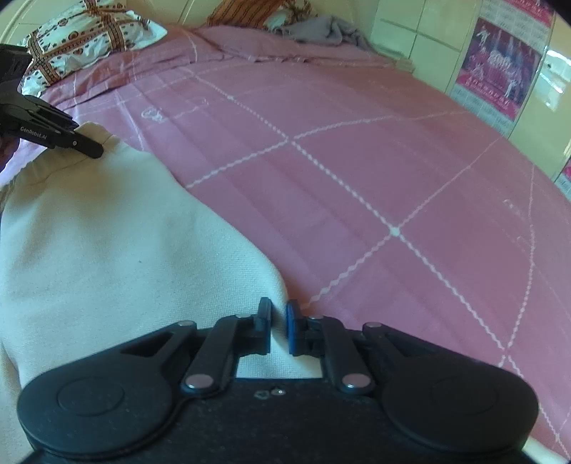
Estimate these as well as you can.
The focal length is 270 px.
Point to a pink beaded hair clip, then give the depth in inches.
Not found
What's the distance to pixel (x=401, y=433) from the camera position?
1.5 in
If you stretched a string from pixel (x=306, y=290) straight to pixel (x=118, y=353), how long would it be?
5.8 in
